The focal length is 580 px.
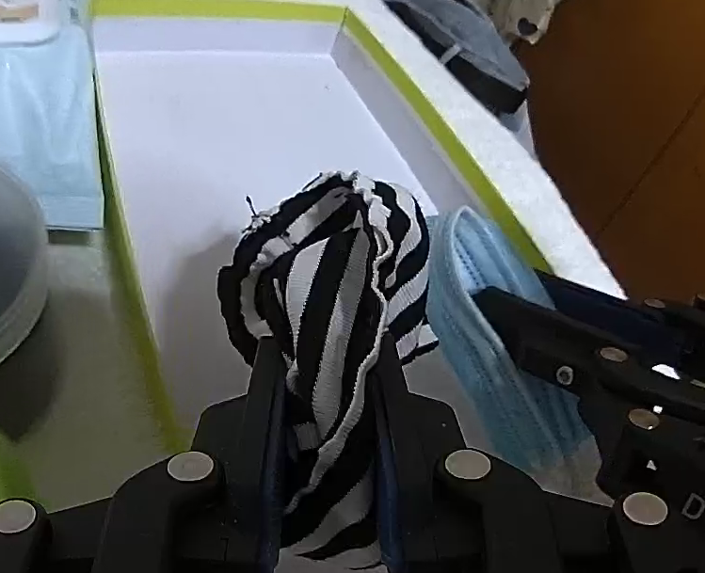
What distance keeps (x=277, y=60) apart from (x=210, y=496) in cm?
28.0

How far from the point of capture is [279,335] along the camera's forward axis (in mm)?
110

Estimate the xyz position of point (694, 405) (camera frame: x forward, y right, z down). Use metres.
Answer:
(0.109, 0.074, 0.028)

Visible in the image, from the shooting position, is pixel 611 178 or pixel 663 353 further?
pixel 611 178

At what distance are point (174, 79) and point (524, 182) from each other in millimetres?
199

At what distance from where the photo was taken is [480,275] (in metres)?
0.172

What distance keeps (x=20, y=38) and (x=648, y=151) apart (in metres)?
0.975

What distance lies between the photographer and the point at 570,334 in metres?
0.145

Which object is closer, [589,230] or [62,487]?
[62,487]

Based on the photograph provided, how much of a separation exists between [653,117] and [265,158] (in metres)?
0.850

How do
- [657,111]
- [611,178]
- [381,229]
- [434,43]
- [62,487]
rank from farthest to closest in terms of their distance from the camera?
[611,178] > [657,111] > [434,43] > [62,487] > [381,229]

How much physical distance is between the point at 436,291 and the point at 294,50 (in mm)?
206

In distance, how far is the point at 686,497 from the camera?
95 millimetres

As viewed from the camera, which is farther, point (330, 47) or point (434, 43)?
point (434, 43)

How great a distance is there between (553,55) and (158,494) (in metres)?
1.106

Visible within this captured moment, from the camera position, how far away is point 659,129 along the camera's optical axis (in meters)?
0.860

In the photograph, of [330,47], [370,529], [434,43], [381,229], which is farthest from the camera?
[434,43]

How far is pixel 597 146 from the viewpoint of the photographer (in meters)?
0.977

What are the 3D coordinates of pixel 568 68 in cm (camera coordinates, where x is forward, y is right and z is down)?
(97.6, 41.0, -39.5)

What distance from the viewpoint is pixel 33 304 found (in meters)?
0.124

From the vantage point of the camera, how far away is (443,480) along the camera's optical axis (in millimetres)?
79

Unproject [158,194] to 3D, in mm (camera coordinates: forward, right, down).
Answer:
(223, -78, -36)

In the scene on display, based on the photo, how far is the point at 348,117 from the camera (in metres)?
0.299
